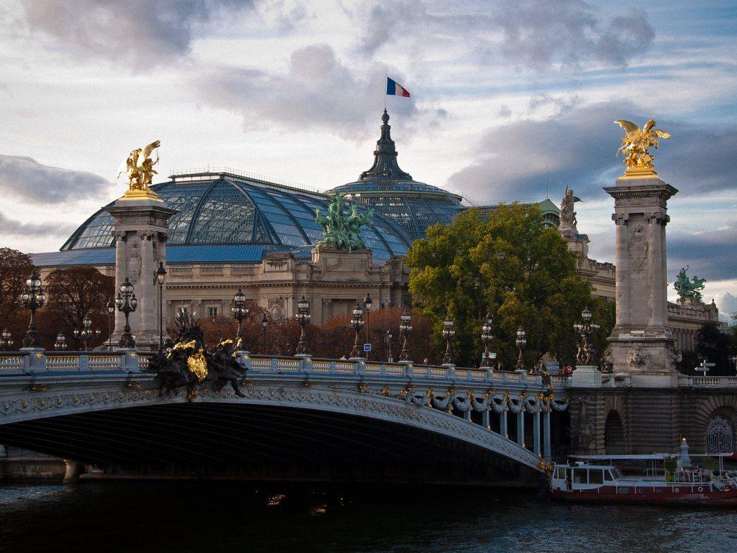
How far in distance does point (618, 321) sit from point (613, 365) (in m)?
2.47

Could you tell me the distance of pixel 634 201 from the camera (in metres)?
69.3

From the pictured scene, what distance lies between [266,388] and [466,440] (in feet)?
40.8

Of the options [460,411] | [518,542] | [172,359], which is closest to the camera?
[172,359]

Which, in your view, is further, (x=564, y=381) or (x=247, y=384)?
(x=564, y=381)

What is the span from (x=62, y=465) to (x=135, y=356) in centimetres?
3138

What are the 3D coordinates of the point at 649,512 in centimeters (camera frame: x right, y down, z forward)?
(1071, 897, 5609)

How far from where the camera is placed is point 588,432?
6433cm

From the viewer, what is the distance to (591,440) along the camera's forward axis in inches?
2523

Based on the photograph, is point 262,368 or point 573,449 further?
point 573,449

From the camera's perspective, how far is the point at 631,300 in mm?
69526

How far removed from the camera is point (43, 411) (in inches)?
1435

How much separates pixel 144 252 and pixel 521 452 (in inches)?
907

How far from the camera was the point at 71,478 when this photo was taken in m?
68.0

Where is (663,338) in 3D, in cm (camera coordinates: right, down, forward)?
(1370, 286, 6834)

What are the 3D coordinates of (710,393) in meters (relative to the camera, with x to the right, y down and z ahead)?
(15.34, 5.26, 66.16)

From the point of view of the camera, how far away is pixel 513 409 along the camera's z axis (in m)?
60.3

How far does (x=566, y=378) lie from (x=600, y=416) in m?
2.38

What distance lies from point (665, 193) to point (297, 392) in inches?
1139

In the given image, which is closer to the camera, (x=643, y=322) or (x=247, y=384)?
(x=247, y=384)

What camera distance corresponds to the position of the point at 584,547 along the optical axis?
47796mm

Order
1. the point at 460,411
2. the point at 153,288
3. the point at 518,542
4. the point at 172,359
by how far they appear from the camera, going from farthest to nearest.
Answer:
the point at 153,288, the point at 460,411, the point at 518,542, the point at 172,359

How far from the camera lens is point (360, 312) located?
56.8 meters
